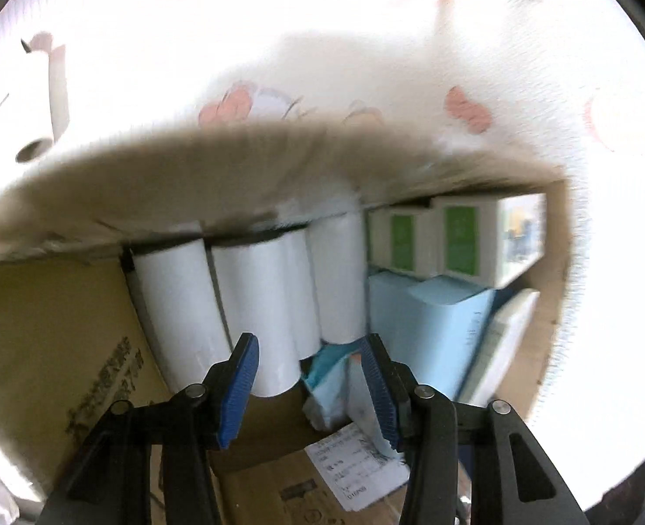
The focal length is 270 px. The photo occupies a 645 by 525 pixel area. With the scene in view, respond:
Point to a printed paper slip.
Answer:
[355, 466]

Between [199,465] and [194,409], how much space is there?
0.069 feet

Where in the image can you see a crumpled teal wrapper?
(328, 374)

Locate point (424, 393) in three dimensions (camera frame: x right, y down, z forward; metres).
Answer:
(0.033, 0.042, 0.075)

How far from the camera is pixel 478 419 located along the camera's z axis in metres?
0.064

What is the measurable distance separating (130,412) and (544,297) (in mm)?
260

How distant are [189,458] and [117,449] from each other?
22mm

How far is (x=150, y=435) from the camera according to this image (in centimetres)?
5.4

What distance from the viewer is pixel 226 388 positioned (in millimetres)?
76

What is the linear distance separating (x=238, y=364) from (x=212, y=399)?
21 mm

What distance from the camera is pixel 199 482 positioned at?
0.039 m

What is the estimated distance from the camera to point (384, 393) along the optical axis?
0.081 meters

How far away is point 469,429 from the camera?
62 mm

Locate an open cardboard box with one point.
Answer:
[79, 321]

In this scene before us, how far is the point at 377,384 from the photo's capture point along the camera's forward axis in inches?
3.52

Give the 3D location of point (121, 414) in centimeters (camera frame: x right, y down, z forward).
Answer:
(-6.0, 4.5, 5.4)

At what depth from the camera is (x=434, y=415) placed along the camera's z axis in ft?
0.209
